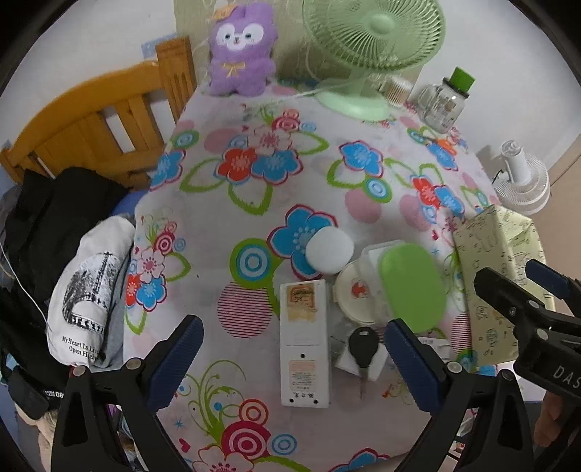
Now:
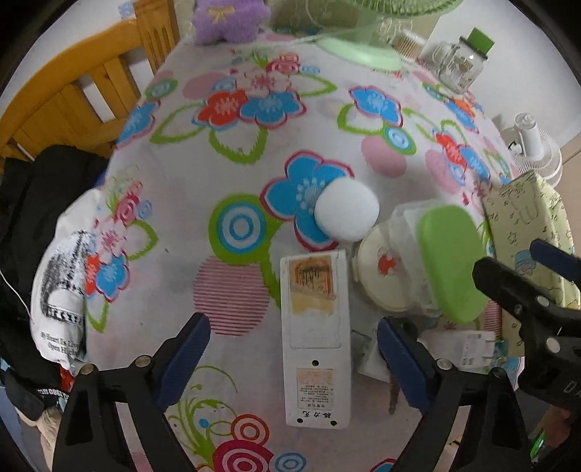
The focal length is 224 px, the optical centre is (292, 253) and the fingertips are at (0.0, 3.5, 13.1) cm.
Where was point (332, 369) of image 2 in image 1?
[314, 360]
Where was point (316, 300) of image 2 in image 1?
[303, 313]
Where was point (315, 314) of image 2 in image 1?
[302, 322]
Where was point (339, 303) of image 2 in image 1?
[319, 315]
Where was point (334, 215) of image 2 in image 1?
[318, 255]
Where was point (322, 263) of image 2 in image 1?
[308, 288]
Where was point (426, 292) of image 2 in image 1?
[386, 310]
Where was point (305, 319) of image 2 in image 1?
[296, 326]
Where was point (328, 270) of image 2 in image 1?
[312, 293]
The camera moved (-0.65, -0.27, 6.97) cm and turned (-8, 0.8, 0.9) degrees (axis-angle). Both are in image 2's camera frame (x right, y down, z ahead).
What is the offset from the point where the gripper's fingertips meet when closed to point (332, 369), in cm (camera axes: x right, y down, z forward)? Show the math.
Same point in image 1: (314, 360)
Lens distortion: large, but it mostly cancels out here
Corrected for the turn = (314, 360) rotated by (8, -0.8, -0.9) degrees = (311, 323)
Disparity in y = 323 − 369 = -46 px
Pixels from centre = 323 − 253 = 70 px
Depth = (focal length × move down − pixels from centre × move ahead) ÷ disparity = (224 × (-0.27) − 70 × 6.97) ÷ (-46) = (-60.48 − 487.9) ÷ (-46) = -548.38 ÷ (-46) = 11.9 cm
Right of the camera ≈ 2.4 cm
Down from the camera ≈ 6.9 cm
From the fingertips = (right, down, depth) − fingertips = (2.4, 6.9, 11.9) − (0.0, 3.5, 13.1) = (2.4, 3.4, -1.2) cm
Is that point where the fingertips would close? no
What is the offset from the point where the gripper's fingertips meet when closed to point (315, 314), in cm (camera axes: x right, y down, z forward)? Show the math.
Same point in image 1: (302, 322)
Lens distortion: small
Corrected for the turn = (302, 322) rotated by (8, -0.8, -0.9) degrees = (299, 289)
Disparity in y = 289 − 314 = -25 px
Pixels from centre = 289 − 253 = 36 px
Depth = (focal length × move down − pixels from centre × move ahead) ÷ disparity = (224 × (-0.27) − 36 × 6.97) ÷ (-25) = (-60.48 − 250.92) ÷ (-25) = -311.4 ÷ (-25) = 12.5 cm
Right of the camera = (x − centre x) × depth ÷ focal length = (315 − 292) × 12.5 ÷ 224 = 1.3 cm
Down from the camera = (y − centre y) × depth ÷ focal length = (314 − 253) × 12.5 ÷ 224 = 3.4 cm
From the fingertips = (right, down, depth) − fingertips = (1.3, 3.4, 12.5) − (0.0, 3.5, 13.1) = (1.3, -0.1, -0.6) cm
Is that point where the fingertips would close? yes
